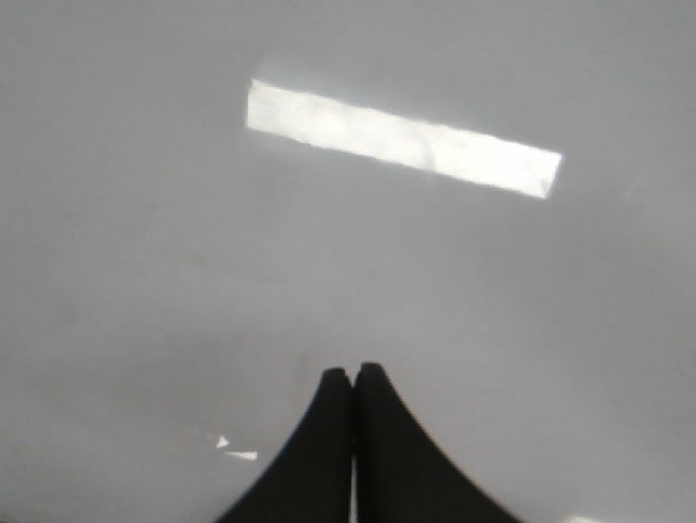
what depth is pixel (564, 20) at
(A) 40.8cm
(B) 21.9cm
B
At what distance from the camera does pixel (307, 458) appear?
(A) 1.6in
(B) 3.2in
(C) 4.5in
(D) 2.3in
B
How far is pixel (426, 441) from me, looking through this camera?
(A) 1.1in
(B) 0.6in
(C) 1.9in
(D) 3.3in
D
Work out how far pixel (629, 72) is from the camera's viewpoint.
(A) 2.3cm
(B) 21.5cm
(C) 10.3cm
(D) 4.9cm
B
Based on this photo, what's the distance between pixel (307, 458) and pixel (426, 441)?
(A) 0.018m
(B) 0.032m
A
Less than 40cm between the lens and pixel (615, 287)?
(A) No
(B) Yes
B
